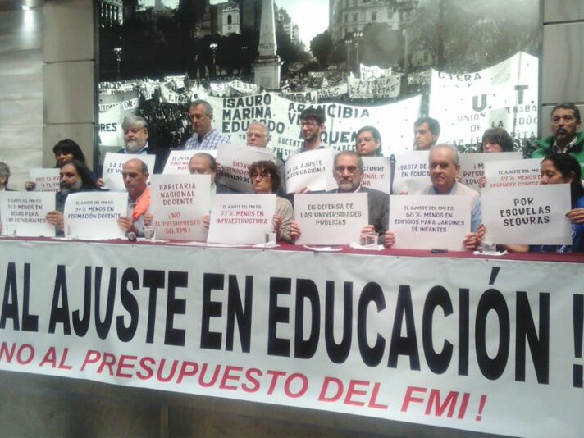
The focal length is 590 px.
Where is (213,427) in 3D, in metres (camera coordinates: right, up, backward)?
(-0.43, -1.15, -3.27)

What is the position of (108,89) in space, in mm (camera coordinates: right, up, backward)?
(-2605, 1838, -8452)

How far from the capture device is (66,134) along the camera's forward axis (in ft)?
27.8

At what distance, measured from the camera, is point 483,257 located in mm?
2857

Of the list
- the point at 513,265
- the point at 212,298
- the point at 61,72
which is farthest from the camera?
the point at 61,72

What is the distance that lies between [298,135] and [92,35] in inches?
133

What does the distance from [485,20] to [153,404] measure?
5.42 meters

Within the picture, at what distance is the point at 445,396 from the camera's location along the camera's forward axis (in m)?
2.79

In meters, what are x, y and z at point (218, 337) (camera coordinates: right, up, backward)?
(-0.40, -0.65, -3.25)

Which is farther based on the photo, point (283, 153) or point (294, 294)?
point (283, 153)

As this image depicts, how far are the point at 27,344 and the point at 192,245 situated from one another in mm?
1249

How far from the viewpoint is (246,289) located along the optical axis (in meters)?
3.22

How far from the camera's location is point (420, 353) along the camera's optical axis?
2876 millimetres

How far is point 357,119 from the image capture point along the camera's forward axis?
7.15 m

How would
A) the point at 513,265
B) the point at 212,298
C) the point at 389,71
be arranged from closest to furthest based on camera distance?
the point at 513,265
the point at 212,298
the point at 389,71

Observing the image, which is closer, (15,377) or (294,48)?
(15,377)

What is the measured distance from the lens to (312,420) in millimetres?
3018

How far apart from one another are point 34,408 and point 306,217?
6.75 feet

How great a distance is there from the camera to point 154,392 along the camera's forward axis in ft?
11.2

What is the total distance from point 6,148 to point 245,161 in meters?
5.68

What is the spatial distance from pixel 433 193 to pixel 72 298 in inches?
99.5

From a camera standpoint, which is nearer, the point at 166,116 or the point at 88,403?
the point at 88,403

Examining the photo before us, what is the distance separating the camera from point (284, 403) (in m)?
3.04
